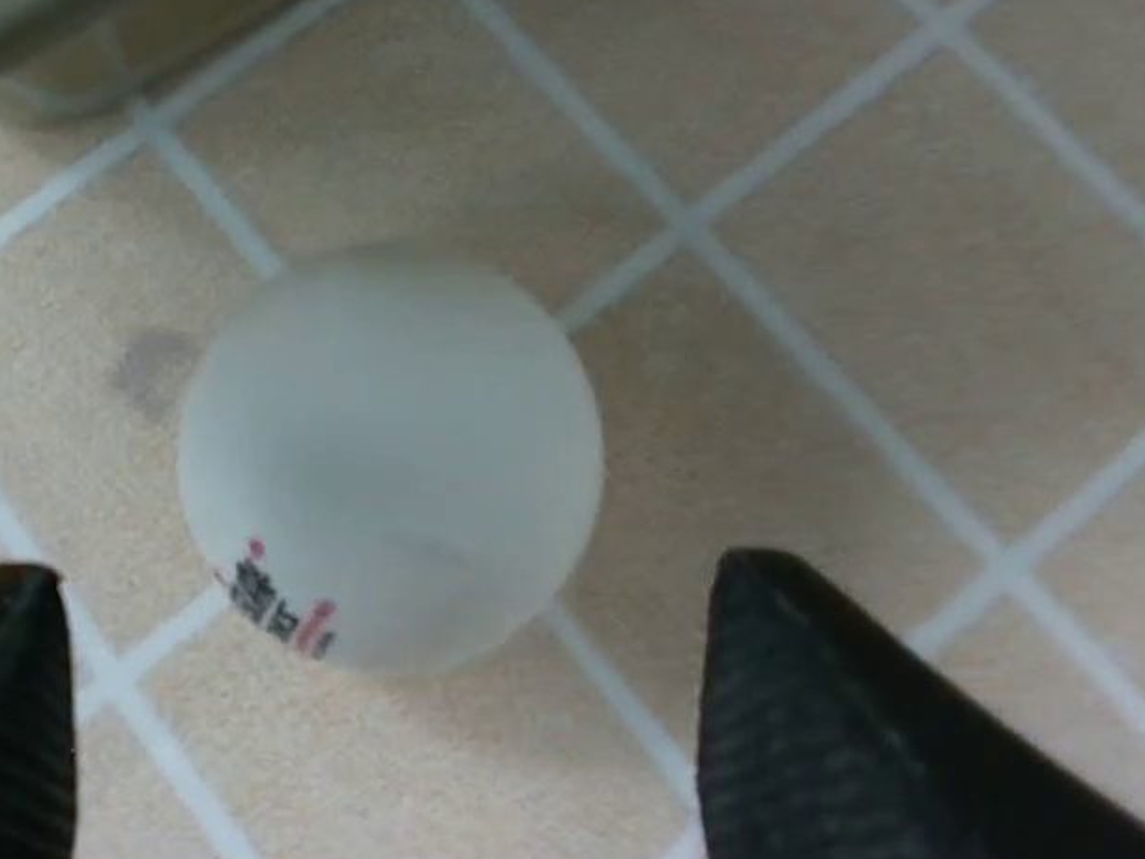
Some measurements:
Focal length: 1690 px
Query: the depth at the ball located at (x=391, y=427)?
A) 33 mm
B) 69 mm
C) 16 mm
D) 144 mm
Result: D)
Query: For a two-finger grasp, how wide is the ball located at (x=391, y=427)?
A) 38 mm
B) 22 mm
C) 13 mm
Result: A)
